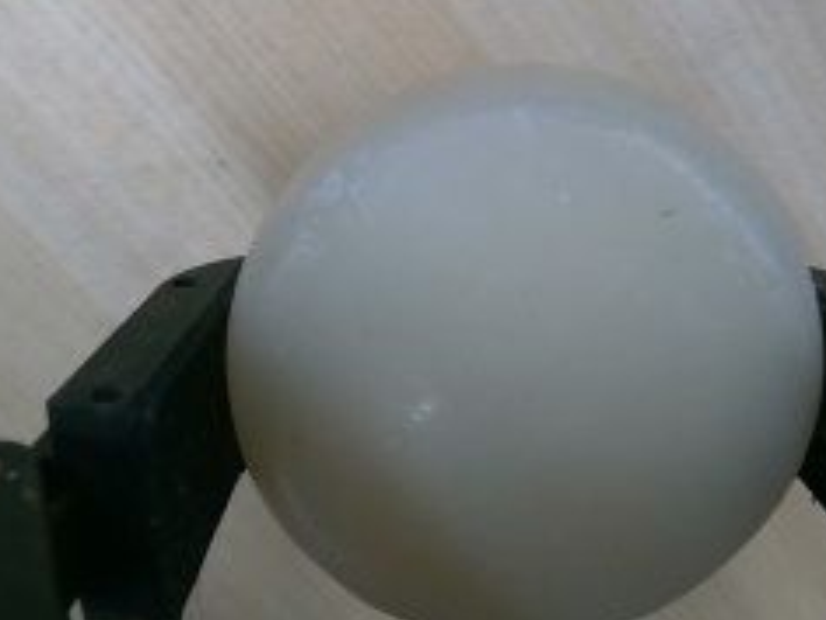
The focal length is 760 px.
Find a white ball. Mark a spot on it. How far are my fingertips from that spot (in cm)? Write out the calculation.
Where the fingertips would meet: pixel (502, 320), depth ≈ 11.2 cm
White ball: pixel (523, 327), depth ≈ 7.4 cm
Forward = object depth - fingertip depth = 7.4 - 11.2 = -3.8 cm
Right of the fingertips ≈ -0.1 cm
Down from the fingertips ≈ -0.2 cm
Straight-line distance = sqrt(forward^2 + right^2 + down^2) = sqrt((-3.8)^2 + (-0.1)^2 + (-0.2)^2) = 3.8 cm
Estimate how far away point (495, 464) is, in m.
0.078
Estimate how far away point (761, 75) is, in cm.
13.1
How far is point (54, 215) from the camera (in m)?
0.130
